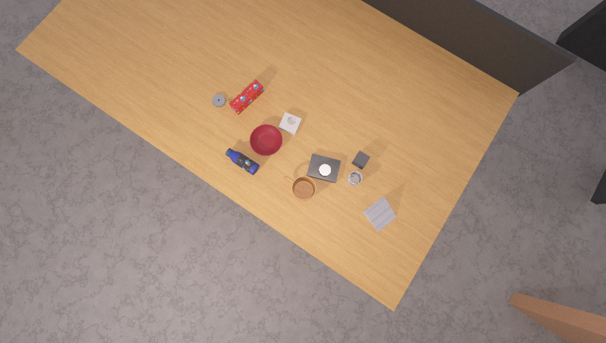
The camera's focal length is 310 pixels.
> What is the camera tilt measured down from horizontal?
79 deg
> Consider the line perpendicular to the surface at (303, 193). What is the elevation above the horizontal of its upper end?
90 deg
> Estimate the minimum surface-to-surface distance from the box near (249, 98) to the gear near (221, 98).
1.1 inches
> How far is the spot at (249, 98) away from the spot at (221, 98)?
4.6 inches
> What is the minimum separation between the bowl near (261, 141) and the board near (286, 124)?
0.5 inches
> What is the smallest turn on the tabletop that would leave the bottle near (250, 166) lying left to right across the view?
33 deg
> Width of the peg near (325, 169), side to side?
1.7 inches
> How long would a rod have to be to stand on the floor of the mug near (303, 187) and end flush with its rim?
2.3 inches
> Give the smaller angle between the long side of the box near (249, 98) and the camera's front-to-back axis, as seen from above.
41 deg
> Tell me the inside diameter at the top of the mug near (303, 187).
3.1 inches
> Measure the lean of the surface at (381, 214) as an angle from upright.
61 deg
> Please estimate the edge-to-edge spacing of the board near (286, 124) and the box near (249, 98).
4.8 inches
